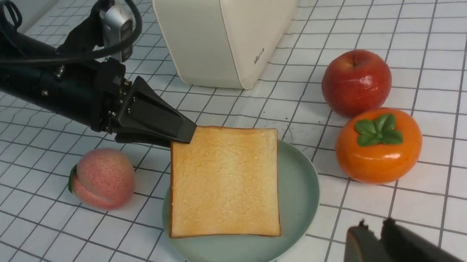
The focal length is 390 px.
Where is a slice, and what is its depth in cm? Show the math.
Position in the image: (224, 193)
Opposite edges: (223, 127), (225, 234)
Size in pixels = sqrt((225 - 223)^2 + (234 - 127)^2) = 107 px
Actual size: about 11.7 cm
Depth = focal length * actual size / size in pixels = 390 * 11.7 / 107 = 42.6 cm
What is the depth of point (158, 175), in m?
0.54
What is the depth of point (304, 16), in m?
0.69
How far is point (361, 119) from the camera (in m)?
0.42
